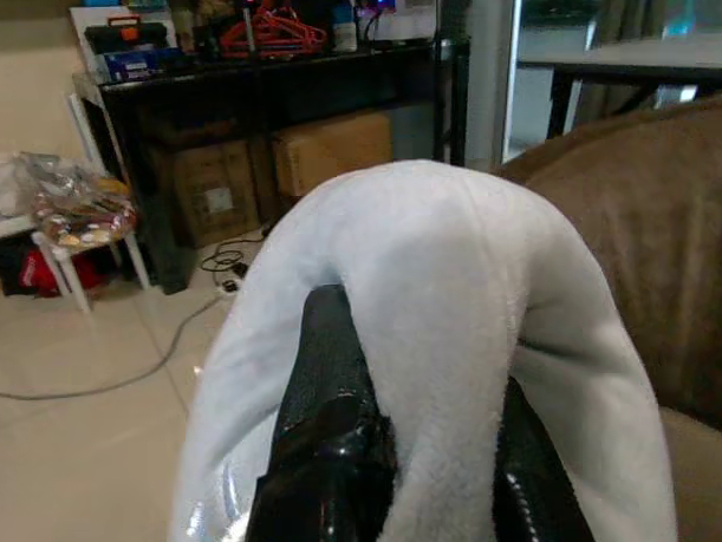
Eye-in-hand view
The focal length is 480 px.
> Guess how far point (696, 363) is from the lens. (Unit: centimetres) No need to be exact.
Around 55 centimetres.
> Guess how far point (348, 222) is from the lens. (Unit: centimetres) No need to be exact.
Around 9 centimetres.
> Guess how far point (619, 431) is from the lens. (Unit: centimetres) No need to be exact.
Around 10 centimetres.
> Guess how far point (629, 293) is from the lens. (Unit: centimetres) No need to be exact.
Around 56 centimetres.
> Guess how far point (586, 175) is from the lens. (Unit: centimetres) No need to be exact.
Around 55 centimetres.
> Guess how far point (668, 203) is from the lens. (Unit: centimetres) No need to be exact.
Around 54 centimetres.
